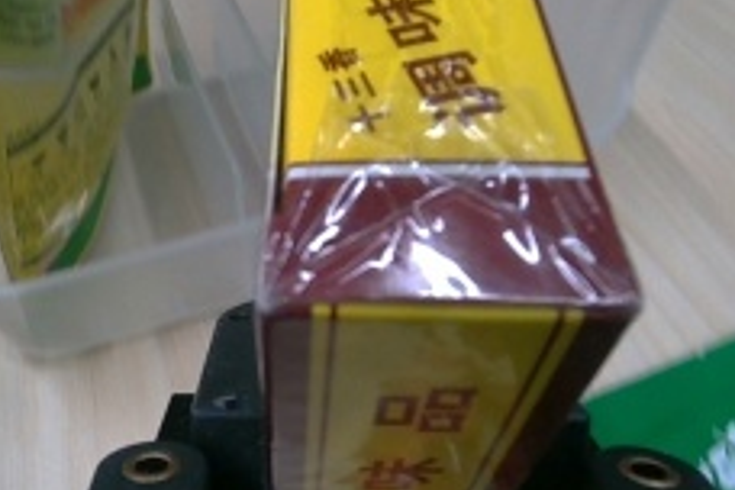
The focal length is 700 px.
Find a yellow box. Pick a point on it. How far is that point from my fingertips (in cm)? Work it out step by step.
Where the fingertips would meet: at (344, 343), depth ≈ 11.2 cm
Yellow box: at (436, 288), depth ≈ 4.6 cm
Ahead = object depth − fingertip depth = 4.6 − 11.2 = -6.6 cm
Right of the fingertips ≈ 0.1 cm
Down from the fingertips ≈ -0.7 cm
Total distance = √(ahead² + right² + down²) = √((-6.6)² + 0.1² + (-0.7)²) = 6.6 cm
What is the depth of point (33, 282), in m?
0.188
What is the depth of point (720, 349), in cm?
22.5
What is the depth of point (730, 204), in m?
0.272
